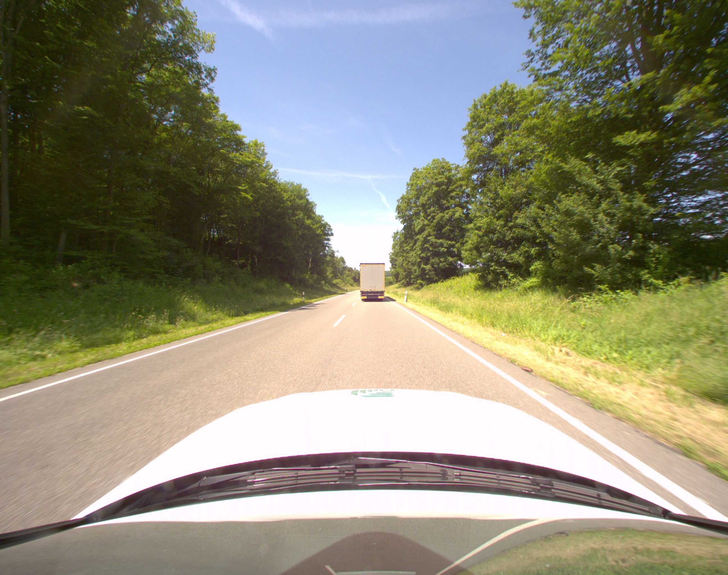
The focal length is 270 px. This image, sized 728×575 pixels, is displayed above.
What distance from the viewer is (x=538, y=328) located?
8235mm

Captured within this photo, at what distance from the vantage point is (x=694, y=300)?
6342 mm

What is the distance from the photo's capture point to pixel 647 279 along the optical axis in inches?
338

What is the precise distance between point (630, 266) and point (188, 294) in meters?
22.0

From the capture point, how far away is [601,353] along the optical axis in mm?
5716

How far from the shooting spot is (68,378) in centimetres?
478

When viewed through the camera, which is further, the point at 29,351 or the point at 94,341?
the point at 94,341

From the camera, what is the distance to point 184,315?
534 inches

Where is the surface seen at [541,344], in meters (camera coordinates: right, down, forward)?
(4.61, 1.53, 7.27)

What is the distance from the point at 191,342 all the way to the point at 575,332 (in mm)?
10480

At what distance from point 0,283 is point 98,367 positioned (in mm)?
9123

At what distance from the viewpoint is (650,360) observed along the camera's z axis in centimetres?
479

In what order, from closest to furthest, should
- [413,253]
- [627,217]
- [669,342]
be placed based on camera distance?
1. [669,342]
2. [627,217]
3. [413,253]

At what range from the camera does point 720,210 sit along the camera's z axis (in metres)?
8.39

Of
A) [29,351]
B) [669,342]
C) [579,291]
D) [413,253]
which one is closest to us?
[669,342]

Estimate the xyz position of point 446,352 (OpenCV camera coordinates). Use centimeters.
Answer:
(177, 150, 624)

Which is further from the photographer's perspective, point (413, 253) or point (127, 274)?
point (413, 253)

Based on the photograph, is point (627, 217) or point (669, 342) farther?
point (627, 217)

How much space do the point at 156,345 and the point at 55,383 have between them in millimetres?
2901

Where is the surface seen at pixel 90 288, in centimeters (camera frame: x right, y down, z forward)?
(-1394, 14, 1364)

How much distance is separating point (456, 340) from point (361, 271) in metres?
19.7

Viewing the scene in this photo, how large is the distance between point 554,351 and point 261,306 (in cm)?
1782

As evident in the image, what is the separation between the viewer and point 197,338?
8599 millimetres
